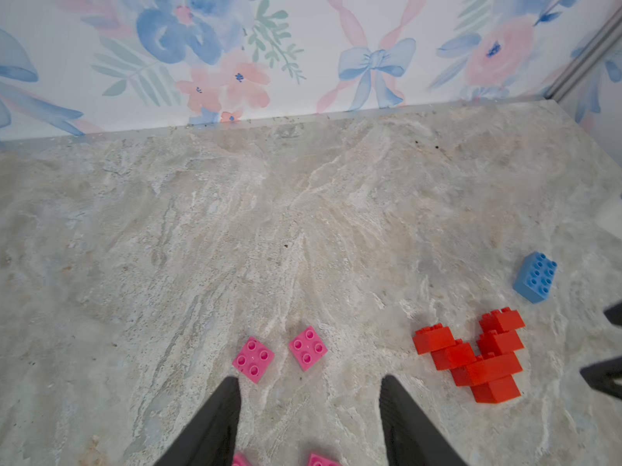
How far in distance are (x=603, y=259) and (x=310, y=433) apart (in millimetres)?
500

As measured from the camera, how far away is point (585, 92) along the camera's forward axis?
0.606m

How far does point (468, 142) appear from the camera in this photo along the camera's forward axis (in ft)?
1.656

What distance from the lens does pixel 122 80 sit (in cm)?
38.1

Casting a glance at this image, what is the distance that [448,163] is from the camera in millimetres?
470

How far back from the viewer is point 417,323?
0.324 m

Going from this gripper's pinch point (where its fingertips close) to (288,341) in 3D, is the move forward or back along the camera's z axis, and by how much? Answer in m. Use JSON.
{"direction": "forward", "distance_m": 0.204}

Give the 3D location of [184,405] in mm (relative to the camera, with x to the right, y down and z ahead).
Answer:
(-126, 162, 259)

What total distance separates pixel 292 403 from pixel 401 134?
0.447 meters

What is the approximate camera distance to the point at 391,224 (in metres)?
0.391

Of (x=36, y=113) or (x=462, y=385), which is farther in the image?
(x=36, y=113)

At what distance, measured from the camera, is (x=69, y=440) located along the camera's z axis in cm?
23.7

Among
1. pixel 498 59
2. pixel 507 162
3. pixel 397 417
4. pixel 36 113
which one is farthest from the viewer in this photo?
pixel 498 59

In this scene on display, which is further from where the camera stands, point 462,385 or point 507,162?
point 507,162

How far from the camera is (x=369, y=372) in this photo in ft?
0.956

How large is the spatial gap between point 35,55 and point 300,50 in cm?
34.8

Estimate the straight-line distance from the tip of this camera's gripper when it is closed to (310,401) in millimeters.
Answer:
211

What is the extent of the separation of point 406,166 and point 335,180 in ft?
0.433

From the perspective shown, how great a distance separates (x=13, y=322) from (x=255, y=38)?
0.443 meters

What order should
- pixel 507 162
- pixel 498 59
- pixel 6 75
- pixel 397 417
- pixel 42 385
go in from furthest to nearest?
pixel 498 59, pixel 507 162, pixel 6 75, pixel 42 385, pixel 397 417

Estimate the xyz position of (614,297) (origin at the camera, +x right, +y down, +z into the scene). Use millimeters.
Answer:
(435, 87, 372)

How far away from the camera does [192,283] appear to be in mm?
317

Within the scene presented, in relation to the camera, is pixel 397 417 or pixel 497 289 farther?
pixel 497 289

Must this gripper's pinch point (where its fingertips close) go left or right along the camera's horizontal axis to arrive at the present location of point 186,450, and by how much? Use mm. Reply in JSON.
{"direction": "left", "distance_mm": 29}

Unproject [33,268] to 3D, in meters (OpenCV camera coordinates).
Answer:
(-0.326, 0.039, 0.305)

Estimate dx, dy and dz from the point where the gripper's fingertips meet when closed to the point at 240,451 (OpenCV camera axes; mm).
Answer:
(-67, 144, 152)

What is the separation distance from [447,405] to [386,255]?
0.175 metres
